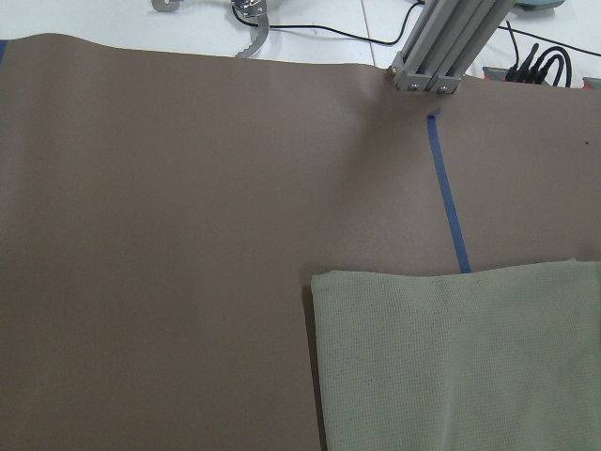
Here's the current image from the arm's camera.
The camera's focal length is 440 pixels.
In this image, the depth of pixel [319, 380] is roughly 313 millimetres.
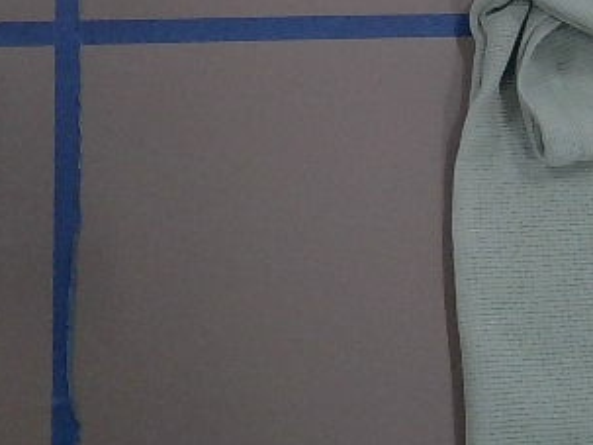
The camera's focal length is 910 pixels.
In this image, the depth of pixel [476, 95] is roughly 355 millimetres.
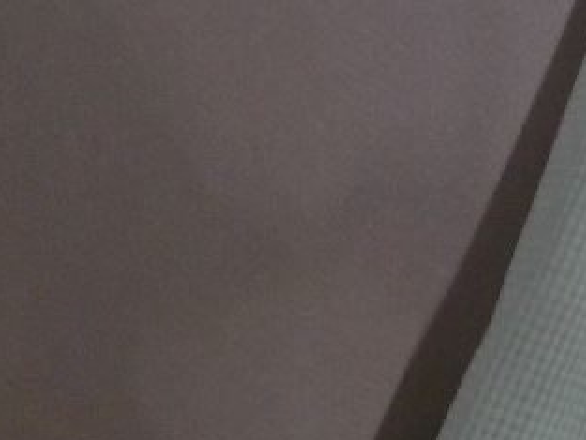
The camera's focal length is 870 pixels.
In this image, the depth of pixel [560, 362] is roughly 156 millimetres.
